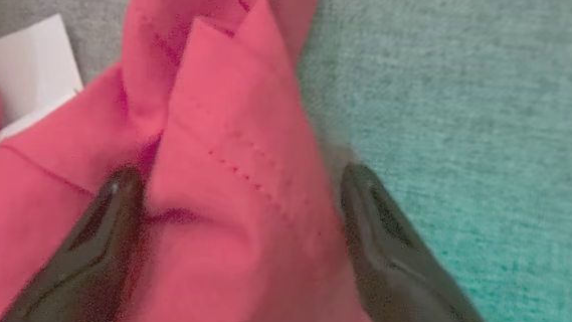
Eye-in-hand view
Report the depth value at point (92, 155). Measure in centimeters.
Approximately 9.9 cm

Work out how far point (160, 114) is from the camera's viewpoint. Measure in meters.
Approximately 0.100 m

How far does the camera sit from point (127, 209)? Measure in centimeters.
Approximately 9.3 cm

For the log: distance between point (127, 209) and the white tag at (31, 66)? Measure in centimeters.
Approximately 4.8 cm

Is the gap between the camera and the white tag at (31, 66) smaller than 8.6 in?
Yes

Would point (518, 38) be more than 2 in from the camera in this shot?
Yes

